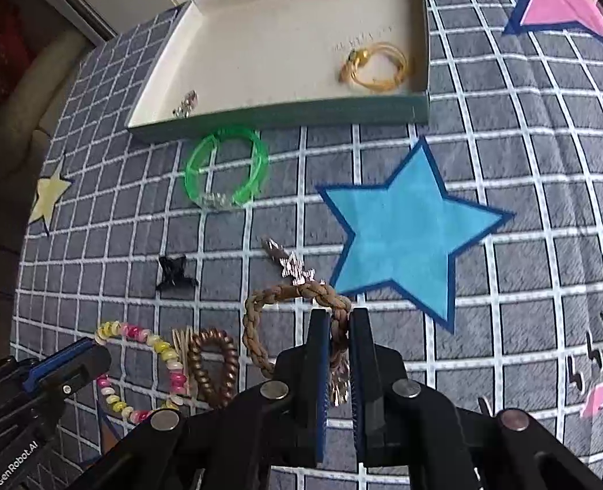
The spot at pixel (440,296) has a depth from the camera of 8.3 inches.
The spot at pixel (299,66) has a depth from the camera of 11.7 inches.
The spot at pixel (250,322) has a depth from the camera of 6.2 inches.
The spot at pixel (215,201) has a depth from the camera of 11.0 inches.
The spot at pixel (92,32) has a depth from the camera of 35.6 inches.
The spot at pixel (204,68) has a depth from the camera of 13.8 inches.
